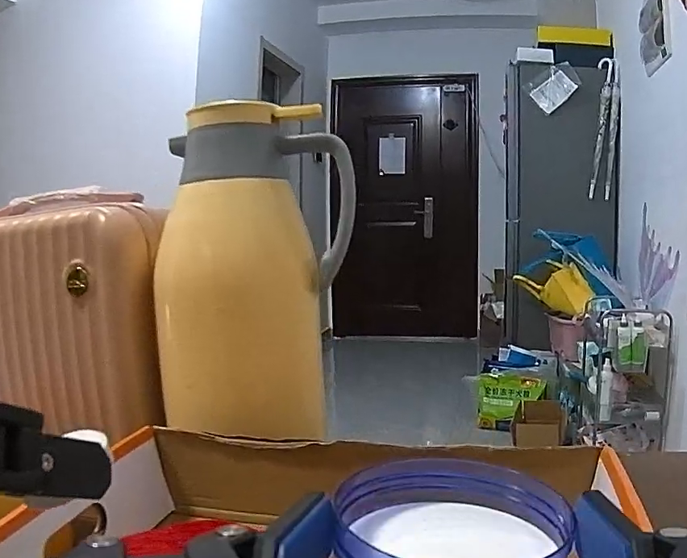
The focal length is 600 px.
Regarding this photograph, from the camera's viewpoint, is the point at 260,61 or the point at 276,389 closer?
the point at 276,389

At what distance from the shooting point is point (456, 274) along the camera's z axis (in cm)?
462.0

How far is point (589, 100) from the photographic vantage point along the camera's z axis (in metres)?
2.739

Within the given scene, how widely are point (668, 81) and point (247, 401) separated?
198.5 cm

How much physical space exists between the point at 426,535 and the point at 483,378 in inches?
103.20

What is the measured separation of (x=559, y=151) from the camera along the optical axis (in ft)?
9.208

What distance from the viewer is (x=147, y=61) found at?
109.42 inches

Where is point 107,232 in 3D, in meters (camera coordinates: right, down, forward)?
(-0.194, -0.042, 0.466)

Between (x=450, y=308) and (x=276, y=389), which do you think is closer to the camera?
(x=276, y=389)

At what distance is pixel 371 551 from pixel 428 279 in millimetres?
4618

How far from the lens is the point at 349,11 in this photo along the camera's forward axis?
446.2 cm

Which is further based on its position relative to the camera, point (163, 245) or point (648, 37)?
point (648, 37)

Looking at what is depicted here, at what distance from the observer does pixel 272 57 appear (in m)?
3.728

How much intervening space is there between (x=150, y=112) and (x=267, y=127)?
2.588 meters

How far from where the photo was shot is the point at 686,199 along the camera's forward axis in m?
1.692

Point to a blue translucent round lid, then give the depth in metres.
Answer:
(451, 537), 0.134 metres

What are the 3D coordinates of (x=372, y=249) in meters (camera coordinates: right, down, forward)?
(0.225, -0.235, 4.812)

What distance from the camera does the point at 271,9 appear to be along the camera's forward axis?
3.594 metres
